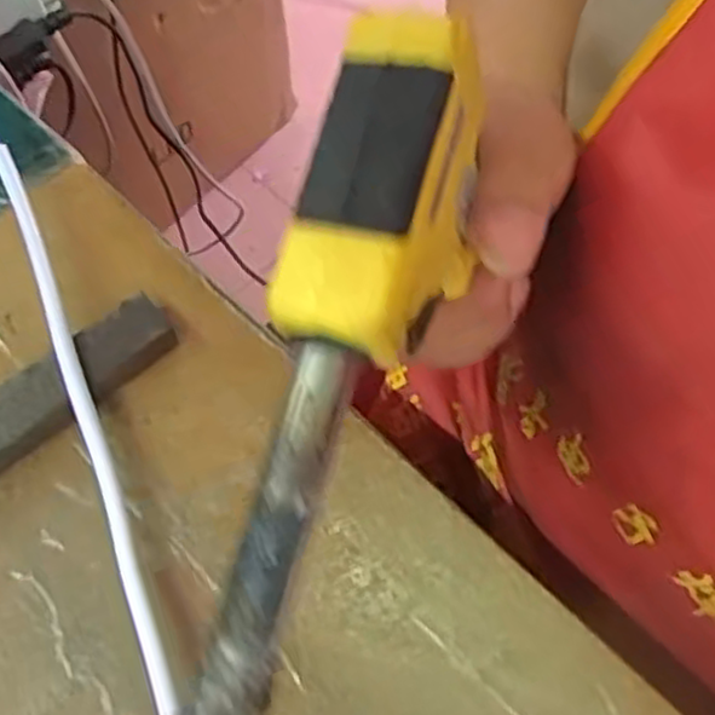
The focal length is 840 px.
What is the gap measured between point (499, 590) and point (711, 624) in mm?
70

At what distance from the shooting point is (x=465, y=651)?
0.262 metres

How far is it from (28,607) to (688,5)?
265mm

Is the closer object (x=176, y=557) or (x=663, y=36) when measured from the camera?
(x=663, y=36)

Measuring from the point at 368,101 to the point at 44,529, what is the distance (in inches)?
6.95

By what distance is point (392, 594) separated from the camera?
269 mm

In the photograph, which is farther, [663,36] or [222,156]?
[222,156]

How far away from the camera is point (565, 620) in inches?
10.58

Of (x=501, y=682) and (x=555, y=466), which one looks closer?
(x=501, y=682)

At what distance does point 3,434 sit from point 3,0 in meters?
0.293

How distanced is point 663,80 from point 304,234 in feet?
0.420

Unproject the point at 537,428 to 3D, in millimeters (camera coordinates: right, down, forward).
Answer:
(67, 26, 323)

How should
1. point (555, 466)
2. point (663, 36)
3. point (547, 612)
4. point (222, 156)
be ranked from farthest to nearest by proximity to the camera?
point (222, 156)
point (555, 466)
point (547, 612)
point (663, 36)

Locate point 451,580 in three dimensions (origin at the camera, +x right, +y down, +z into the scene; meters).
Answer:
(0.029, 0.069, 0.271)

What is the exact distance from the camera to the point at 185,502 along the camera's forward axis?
27.7 centimetres

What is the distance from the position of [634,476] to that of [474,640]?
2.82 inches

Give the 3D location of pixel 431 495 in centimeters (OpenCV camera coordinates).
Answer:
(2.4, 4.4, 28.2)

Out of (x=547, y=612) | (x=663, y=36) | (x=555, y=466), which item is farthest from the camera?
(x=555, y=466)

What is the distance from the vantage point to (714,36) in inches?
8.89

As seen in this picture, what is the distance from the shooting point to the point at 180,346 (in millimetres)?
299

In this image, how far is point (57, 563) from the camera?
0.885 ft

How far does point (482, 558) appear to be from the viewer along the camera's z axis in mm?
275

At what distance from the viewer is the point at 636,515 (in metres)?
0.282
